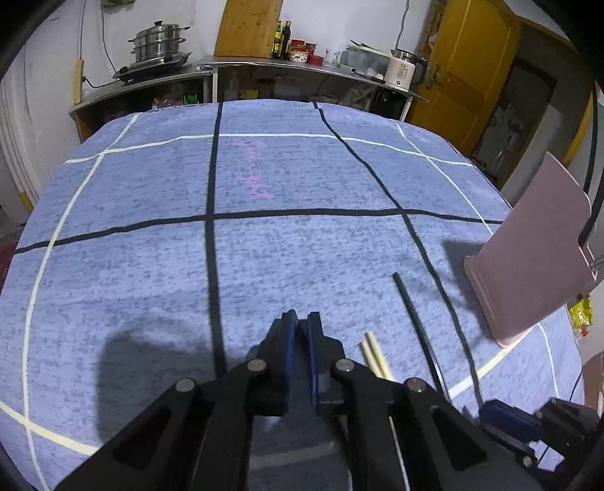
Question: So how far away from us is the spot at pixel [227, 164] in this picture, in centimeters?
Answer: 20.4 cm

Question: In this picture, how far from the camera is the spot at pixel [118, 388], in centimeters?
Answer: 8.1 cm

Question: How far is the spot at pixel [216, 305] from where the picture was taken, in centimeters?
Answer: 12.3 cm

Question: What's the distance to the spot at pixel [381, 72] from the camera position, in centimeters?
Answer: 91.5 cm

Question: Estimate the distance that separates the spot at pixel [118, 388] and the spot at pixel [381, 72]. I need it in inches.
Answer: 58.7 in

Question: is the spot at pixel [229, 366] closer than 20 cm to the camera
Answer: yes

